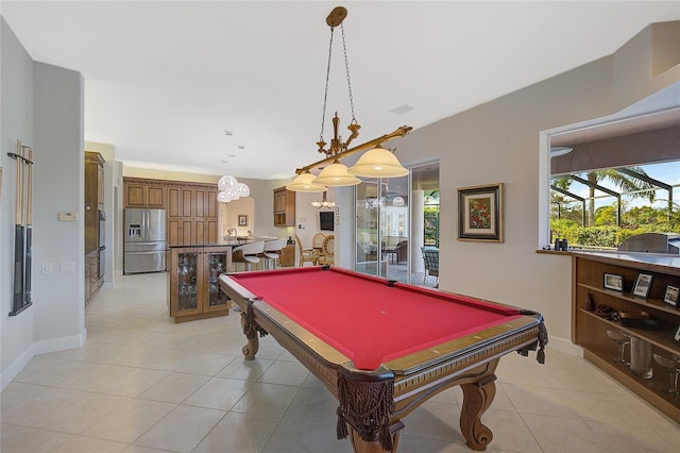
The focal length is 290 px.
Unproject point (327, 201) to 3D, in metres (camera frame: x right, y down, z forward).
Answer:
(-0.36, -0.73, 8.54)

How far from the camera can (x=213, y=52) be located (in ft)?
8.74

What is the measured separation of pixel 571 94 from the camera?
2982 mm

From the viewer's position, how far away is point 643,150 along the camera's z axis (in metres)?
3.66

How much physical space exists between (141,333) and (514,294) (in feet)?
14.6

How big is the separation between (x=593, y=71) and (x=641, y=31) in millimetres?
441

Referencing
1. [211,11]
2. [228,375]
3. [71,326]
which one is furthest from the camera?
[71,326]

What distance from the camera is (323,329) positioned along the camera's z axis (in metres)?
1.50

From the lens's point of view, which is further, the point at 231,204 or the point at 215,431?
the point at 231,204

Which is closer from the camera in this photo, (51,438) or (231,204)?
(51,438)

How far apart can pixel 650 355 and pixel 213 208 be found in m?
8.99

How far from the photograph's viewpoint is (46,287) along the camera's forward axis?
2979 mm

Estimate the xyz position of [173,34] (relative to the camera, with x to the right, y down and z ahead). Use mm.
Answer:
(-1367, -1577, 2404)

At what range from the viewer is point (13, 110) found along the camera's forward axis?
248cm

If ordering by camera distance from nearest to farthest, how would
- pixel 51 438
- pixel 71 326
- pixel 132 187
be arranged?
1. pixel 51 438
2. pixel 71 326
3. pixel 132 187

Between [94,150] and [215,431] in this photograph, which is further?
[94,150]

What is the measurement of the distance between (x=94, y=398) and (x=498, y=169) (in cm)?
451

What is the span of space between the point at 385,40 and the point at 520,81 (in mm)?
1709

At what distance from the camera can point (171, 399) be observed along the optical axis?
221 centimetres

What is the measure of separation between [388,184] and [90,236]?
5579 mm

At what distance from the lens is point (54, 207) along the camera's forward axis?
9.89ft

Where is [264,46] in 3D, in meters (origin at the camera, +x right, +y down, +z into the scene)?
(-0.67, -1.59, 2.58)

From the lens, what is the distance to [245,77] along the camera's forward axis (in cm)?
311
